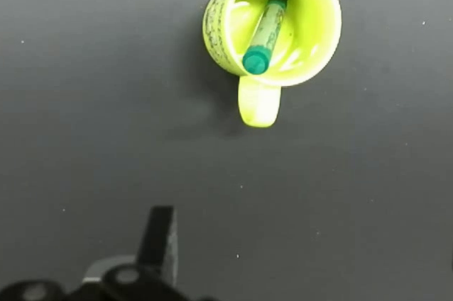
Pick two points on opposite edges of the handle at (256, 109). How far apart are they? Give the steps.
True span ≈ 3.5 cm
Edges: (254, 126), (260, 83)
Span in the image = √((260 - 254)² + (126 - 83)²) = 43 px
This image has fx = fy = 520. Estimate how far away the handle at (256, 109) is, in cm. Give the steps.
Depth = focal length × true span / span in the image = 520 × 3.5 / 43 = 42.3 cm
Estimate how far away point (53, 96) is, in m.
0.43
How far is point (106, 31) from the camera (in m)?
0.43
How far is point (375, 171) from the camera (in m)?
0.52
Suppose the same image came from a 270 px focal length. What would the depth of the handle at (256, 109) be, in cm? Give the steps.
Depth = focal length × true span / span in the image = 270 × 3.5 / 43 = 22.0 cm
